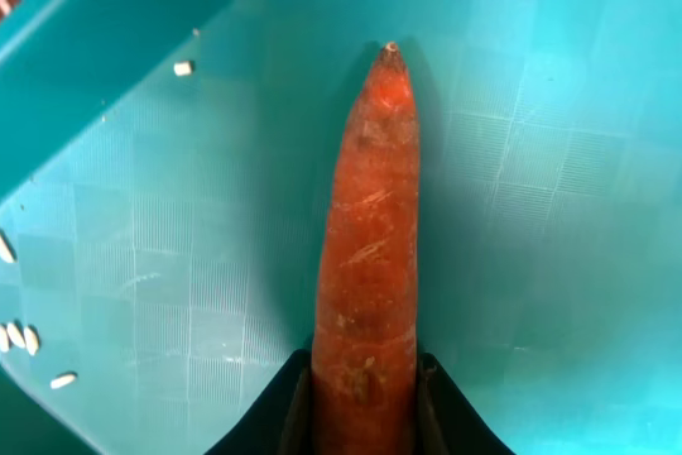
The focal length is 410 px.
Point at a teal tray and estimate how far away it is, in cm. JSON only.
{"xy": [148, 175], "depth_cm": 8.5}
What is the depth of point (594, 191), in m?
0.089
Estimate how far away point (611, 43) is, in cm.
8.1
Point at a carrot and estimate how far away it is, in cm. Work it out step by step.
Pixel: (364, 345)
Edges: (324, 248), (415, 249)
Apparent span = √((415 - 324)² + (249 - 248)²) = 91 px
Physical span ≈ 1.7 cm
Depth = focal length · physical span / apparent span = 410 · 1.7 / 91 = 7.7 cm
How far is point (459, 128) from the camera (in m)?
0.085
